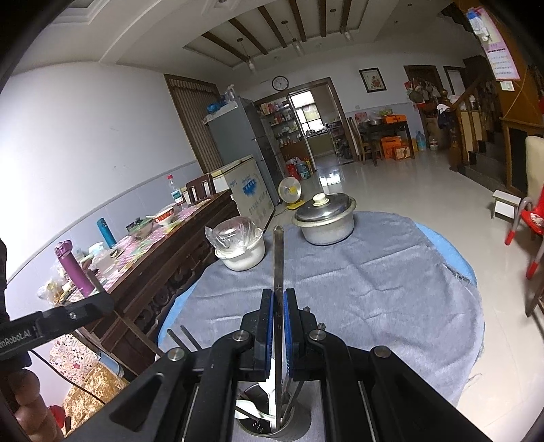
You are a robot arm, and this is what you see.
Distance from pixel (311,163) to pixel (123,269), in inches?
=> 180.6 inches
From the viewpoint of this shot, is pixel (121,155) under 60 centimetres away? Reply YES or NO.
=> NO
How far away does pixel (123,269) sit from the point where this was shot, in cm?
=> 56.9 centimetres
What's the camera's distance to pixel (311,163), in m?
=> 4.542 metres
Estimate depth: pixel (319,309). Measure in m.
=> 0.447 metres
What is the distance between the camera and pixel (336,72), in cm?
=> 331.9 centimetres
